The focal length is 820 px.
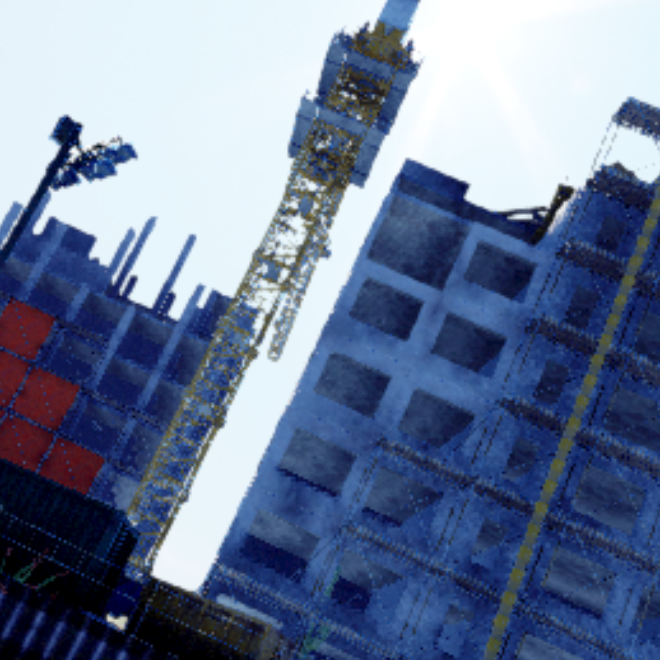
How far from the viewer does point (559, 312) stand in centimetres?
4065

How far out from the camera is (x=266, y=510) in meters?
34.0

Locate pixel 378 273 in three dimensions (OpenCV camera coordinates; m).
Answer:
(1.87, -2.24, 39.65)

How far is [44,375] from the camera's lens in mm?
56788

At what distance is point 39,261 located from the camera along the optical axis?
62439mm

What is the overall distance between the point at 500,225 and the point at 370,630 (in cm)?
2367

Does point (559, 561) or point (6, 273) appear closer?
point (559, 561)

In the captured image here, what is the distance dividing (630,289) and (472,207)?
35.5 feet

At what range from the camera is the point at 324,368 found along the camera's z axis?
40713 mm

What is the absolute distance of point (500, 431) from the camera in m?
37.7

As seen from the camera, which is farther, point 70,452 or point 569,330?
point 70,452

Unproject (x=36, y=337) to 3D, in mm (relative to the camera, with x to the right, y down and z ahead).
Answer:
(-21458, 467, 57845)

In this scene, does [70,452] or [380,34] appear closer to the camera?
[70,452]

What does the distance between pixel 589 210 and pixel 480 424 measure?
12.8m

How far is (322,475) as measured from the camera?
41.6 m

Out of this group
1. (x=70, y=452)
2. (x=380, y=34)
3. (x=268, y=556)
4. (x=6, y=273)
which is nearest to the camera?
(x=268, y=556)

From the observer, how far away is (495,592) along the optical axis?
108 feet

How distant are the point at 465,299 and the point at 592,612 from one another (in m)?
17.9

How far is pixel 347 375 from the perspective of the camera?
4047 centimetres

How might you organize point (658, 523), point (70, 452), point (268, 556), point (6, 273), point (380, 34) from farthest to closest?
point (6, 273), point (380, 34), point (70, 452), point (268, 556), point (658, 523)

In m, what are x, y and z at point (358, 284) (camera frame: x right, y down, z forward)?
(0.96, -1.80, 39.24)

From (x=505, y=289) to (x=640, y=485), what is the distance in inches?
472

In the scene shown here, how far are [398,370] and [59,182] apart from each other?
19290 millimetres
